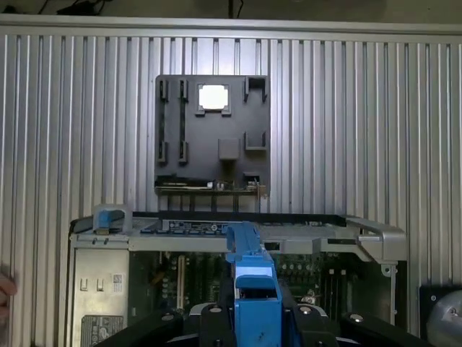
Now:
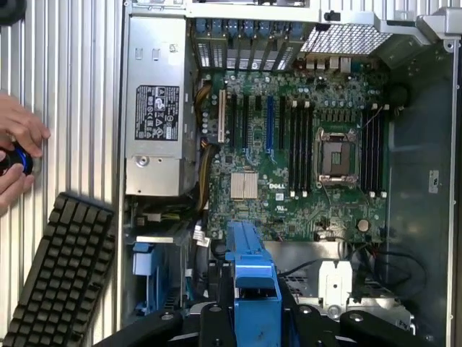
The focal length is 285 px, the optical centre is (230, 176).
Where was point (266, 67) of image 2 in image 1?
hidden
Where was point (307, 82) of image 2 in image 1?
hidden
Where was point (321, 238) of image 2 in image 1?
out of view
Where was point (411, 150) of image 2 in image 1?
hidden
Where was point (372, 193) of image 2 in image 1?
out of view
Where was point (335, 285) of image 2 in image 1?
out of view
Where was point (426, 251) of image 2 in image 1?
out of view
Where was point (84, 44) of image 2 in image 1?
[50, 202]
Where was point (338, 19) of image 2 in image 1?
[278, 249]
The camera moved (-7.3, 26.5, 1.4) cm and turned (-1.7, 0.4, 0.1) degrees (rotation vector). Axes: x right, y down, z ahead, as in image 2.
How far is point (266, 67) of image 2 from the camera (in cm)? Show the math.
Same point in image 1: hidden, so can't triangulate
Estimated depth ≈ 47.1 cm
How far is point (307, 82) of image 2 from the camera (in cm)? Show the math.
Same point in image 1: hidden, so can't triangulate
Estimated depth ≈ 48.5 cm
